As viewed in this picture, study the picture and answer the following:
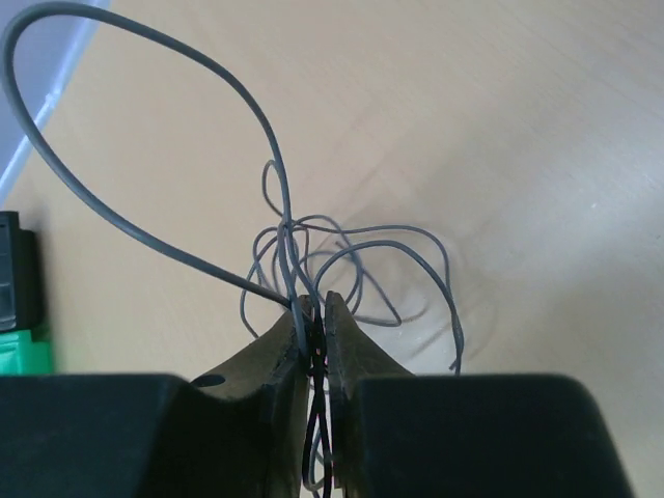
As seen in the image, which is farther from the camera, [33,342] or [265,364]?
[33,342]

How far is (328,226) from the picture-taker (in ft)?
0.779

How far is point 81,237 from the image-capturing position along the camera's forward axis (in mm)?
383

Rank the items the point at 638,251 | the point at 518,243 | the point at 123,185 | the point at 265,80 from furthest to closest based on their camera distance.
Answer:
the point at 123,185 → the point at 265,80 → the point at 518,243 → the point at 638,251

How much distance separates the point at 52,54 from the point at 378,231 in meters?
0.419

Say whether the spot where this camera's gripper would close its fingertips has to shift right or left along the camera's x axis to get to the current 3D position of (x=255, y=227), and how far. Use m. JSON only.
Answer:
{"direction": "left", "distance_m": 0.046}

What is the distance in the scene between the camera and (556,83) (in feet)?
0.584

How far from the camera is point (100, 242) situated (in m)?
0.365

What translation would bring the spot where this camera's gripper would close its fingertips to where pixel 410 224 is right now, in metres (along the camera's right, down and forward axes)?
(0.044, -0.033, 0.062)

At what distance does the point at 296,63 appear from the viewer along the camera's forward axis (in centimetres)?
25.6

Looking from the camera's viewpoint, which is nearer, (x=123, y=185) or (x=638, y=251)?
(x=638, y=251)

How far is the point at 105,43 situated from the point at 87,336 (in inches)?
10.74

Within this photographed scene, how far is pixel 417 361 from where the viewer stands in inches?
3.32

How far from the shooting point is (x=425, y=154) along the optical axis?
8.20 inches

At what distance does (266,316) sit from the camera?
11.8cm

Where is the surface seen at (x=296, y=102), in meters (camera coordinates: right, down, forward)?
(-0.024, -0.093, 0.254)

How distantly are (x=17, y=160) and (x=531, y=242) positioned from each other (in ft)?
1.841

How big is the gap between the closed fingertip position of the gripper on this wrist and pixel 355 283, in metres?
0.079

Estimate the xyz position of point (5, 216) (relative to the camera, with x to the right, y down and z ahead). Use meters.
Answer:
(-0.321, -0.035, 0.396)

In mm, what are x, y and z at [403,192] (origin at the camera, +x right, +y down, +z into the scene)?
(36, -31, 214)

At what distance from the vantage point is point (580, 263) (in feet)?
0.559

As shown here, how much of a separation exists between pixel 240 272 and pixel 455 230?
0.473 ft

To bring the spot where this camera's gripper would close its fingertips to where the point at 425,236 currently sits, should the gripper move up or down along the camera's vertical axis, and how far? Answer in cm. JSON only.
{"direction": "up", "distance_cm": 2.7}

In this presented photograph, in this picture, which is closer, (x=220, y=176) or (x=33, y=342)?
(x=220, y=176)

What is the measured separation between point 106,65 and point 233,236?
0.779 feet

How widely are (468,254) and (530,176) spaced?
0.044 meters

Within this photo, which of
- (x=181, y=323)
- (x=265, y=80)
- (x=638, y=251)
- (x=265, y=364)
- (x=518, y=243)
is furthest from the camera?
(x=181, y=323)
